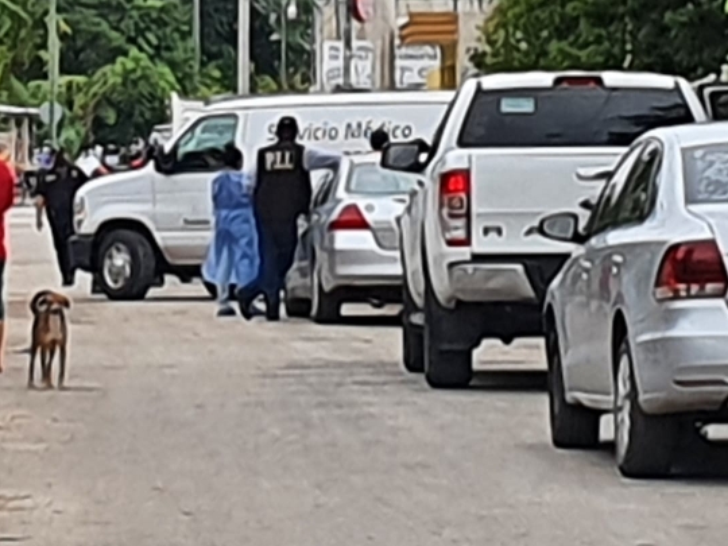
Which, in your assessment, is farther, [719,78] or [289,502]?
[719,78]

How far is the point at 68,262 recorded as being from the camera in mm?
33559

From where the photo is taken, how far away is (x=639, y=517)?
12.0m

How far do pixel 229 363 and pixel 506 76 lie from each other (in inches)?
160

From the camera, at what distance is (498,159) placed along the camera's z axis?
58.6 ft

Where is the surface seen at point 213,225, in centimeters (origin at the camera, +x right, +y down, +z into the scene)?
(-153, -48, 2915)

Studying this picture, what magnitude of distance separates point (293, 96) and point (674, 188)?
771 inches

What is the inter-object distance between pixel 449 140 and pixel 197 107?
3328 centimetres

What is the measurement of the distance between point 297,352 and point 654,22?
18201mm

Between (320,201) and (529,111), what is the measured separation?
9.19m

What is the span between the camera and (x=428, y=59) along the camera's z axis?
6023 centimetres

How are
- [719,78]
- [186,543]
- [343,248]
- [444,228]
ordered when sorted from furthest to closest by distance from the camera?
[719,78], [343,248], [444,228], [186,543]

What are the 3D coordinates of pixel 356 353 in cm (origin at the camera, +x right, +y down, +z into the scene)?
(-6, 65, 2282)

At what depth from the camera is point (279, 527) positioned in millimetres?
11868

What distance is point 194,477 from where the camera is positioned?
544 inches

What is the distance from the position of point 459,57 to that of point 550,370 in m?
60.0

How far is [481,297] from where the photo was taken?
1809cm

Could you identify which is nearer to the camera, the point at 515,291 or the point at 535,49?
the point at 515,291

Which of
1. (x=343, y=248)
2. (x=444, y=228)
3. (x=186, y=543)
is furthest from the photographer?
(x=343, y=248)

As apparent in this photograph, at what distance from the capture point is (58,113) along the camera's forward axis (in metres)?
78.3

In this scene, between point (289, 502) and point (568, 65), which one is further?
point (568, 65)

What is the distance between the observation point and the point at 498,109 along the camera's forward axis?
1844 cm

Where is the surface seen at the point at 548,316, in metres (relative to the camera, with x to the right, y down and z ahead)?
(1.00, 0.23, 15.45)
